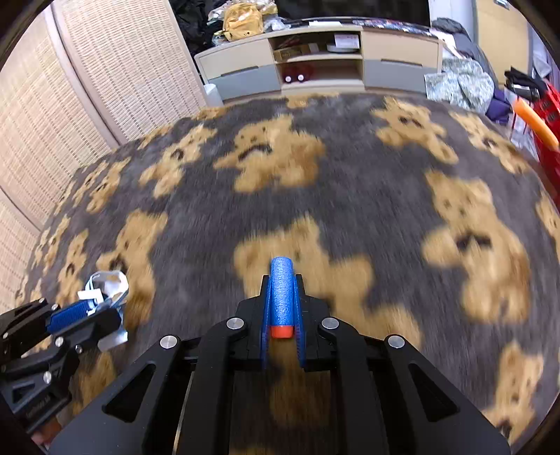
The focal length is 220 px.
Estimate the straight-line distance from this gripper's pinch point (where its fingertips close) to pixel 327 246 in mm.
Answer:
39

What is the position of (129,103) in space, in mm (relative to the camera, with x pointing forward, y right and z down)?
(502, -507, -431)

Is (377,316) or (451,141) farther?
(451,141)

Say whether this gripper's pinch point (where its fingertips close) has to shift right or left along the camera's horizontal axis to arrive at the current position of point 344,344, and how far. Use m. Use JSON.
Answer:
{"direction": "right", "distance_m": 0.022}

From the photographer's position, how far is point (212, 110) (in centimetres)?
30.6

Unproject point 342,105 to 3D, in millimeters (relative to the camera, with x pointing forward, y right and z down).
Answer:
(231, 79, -158)

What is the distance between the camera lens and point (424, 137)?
0.563 ft

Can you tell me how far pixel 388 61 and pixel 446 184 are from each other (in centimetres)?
120.5

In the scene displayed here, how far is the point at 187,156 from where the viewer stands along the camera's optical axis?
0.24 metres

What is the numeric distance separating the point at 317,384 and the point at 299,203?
11.9 centimetres

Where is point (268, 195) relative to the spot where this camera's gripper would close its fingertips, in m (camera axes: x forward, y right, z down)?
(0.037, -0.009, -0.064)

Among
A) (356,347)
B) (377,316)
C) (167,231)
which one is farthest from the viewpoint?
(167,231)

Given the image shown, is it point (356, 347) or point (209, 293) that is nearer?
point (356, 347)

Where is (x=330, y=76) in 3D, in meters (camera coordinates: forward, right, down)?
(1.098, 0.332, -0.990)

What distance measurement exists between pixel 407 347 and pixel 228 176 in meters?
0.19

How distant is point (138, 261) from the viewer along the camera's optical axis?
16.0 cm

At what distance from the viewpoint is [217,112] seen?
0.30 m

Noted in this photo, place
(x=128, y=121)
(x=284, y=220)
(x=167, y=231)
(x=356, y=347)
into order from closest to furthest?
1. (x=356, y=347)
2. (x=284, y=220)
3. (x=167, y=231)
4. (x=128, y=121)

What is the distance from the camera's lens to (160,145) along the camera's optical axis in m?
0.28

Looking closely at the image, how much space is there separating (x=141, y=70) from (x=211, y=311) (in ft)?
2.77

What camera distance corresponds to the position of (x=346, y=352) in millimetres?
62

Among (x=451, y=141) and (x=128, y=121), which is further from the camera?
(x=128, y=121)

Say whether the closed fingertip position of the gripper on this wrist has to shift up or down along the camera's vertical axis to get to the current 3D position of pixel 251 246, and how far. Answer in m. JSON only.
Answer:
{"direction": "up", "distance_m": 0.025}

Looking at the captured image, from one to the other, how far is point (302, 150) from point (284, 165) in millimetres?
26

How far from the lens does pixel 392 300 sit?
103 millimetres

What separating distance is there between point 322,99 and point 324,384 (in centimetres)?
30.6

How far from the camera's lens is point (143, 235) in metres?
0.18
